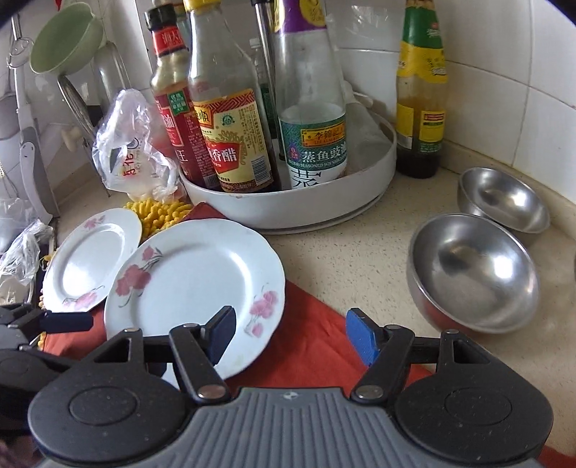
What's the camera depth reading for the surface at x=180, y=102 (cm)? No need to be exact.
22 centimeters

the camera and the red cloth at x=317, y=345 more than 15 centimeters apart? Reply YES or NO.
YES

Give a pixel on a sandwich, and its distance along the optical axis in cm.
no sandwich in this image

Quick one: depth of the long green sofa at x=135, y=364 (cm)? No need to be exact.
long green sofa not found

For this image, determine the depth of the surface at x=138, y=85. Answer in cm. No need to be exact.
34 centimeters

